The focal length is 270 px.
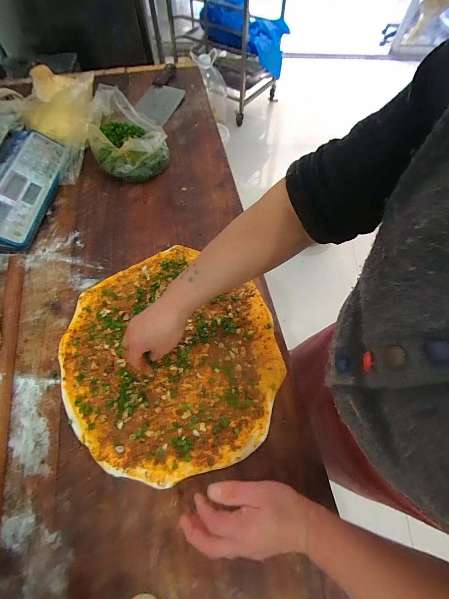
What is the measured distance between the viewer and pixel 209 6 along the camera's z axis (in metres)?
1.67

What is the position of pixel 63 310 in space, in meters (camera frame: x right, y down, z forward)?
(-0.305, 0.021, 0.505)

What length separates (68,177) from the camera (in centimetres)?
63.7

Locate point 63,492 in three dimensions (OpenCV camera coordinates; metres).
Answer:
(-0.228, 0.272, 0.376)

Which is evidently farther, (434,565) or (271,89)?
(271,89)

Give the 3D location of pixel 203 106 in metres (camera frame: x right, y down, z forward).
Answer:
(-0.063, -0.587, 0.812)

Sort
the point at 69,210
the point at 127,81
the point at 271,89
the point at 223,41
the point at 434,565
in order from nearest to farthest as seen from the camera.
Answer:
1. the point at 434,565
2. the point at 69,210
3. the point at 127,81
4. the point at 223,41
5. the point at 271,89

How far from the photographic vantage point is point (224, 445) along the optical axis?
397mm

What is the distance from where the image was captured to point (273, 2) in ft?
5.93

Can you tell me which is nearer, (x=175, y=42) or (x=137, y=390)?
(x=137, y=390)

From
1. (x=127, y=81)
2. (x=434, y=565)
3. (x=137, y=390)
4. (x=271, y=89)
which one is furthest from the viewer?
(x=271, y=89)

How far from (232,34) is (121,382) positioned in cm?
229.5

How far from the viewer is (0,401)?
16.17 inches

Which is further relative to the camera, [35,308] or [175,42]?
[175,42]

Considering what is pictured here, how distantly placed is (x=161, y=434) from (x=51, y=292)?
0.35 m

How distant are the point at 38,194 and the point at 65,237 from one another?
114 millimetres

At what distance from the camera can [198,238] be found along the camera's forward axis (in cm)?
58.8

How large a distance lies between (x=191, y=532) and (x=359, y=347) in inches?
11.14

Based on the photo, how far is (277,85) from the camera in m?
2.16

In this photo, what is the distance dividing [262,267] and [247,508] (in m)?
0.27

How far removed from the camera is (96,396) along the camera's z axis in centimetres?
42.7

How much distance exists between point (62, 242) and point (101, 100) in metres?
0.35

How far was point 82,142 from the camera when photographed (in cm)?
66.3
